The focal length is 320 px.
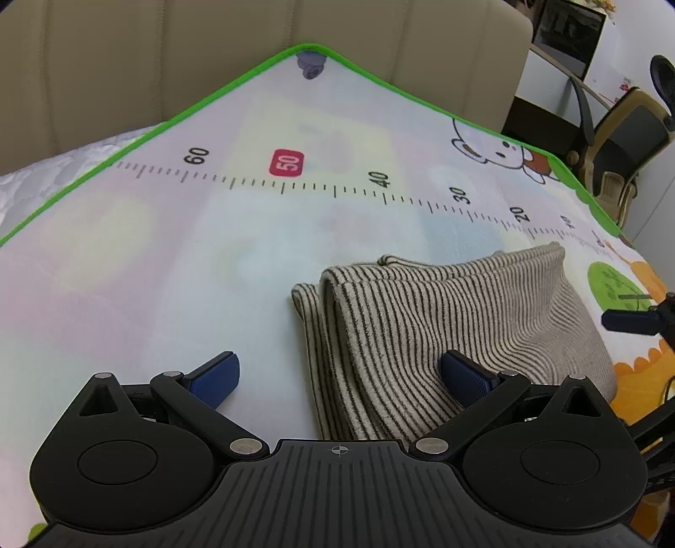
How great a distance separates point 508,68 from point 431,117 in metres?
0.276

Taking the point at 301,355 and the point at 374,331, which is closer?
the point at 374,331

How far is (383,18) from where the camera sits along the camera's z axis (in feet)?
1.193

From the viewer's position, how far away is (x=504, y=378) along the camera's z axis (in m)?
0.092

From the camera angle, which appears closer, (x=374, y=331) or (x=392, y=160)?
(x=374, y=331)

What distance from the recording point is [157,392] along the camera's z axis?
0.079 m

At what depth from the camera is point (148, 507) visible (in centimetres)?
3.7

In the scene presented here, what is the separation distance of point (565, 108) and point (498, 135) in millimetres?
565

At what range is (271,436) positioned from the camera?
0.148 m

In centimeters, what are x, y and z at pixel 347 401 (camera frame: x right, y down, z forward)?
(0.4, 4.9, 12.3)

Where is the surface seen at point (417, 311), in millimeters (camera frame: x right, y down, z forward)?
(35, 14, 139)

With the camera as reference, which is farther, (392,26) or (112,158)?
(392,26)

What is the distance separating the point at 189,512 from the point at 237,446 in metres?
0.022

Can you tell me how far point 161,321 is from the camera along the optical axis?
0.171m

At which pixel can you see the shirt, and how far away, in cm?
(443,312), 14.3 cm

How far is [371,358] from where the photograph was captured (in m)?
0.126

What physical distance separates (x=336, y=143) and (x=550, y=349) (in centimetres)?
32.2

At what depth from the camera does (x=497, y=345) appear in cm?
15.0
